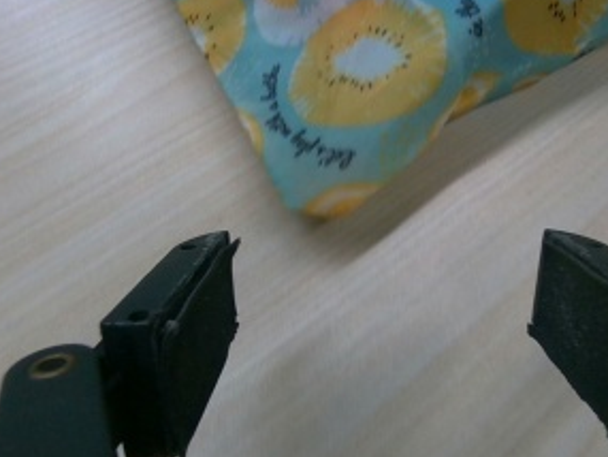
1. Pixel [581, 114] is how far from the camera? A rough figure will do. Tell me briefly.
I'd say 6 in.
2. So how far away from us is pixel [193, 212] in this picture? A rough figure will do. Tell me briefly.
Somewhere near 6 in.
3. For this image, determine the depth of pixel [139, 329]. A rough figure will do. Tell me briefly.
3 in, roughly.
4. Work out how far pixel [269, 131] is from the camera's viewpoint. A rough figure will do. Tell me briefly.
Somewhere near 6 in.
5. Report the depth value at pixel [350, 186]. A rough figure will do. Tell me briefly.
6 in, roughly.
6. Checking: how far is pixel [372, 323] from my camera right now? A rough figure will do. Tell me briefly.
Estimated at 5 in.
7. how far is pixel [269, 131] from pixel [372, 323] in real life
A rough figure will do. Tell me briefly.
Just about 3 in.
